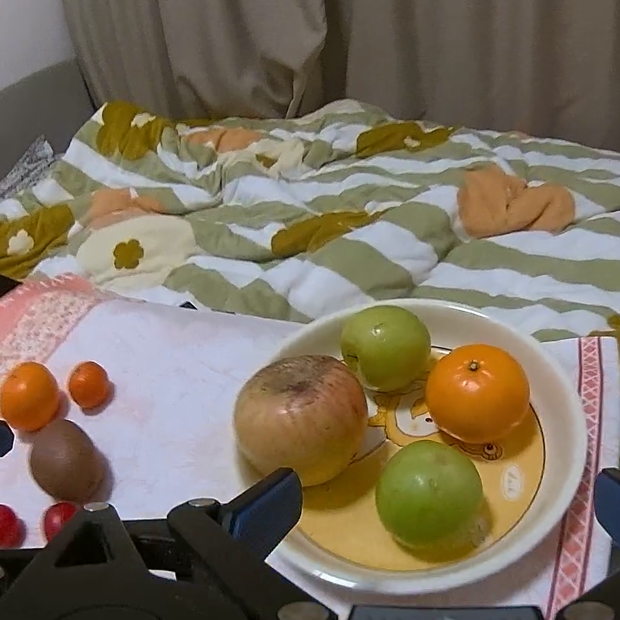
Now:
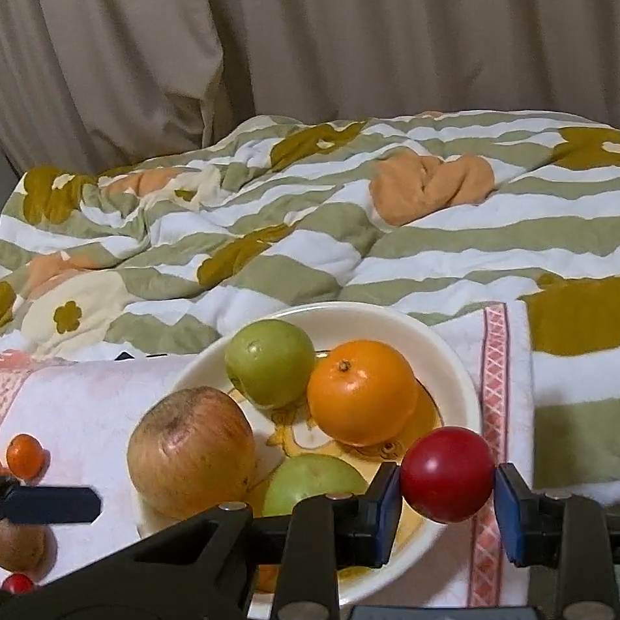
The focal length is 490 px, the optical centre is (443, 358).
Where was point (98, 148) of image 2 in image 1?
[182, 95]
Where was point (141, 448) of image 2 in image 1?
[259, 405]
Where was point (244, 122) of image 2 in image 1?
[333, 102]
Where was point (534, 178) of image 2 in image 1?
[612, 220]
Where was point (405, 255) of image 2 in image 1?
[481, 268]
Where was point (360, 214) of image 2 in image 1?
[445, 219]
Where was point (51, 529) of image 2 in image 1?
[110, 462]
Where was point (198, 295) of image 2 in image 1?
[269, 262]
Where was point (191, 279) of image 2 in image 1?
[264, 245]
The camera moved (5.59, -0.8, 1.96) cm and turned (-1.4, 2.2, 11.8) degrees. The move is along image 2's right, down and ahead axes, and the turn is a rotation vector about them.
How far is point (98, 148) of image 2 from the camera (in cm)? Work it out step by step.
Match in image 1: (182, 95)
Lens distortion: too large to triangulate
Depth by eye ≈ 116.2 cm
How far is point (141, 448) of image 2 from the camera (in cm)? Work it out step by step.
Match in image 1: (259, 405)
Lens distortion: too large to triangulate
Depth by eye ≈ 20.9 cm
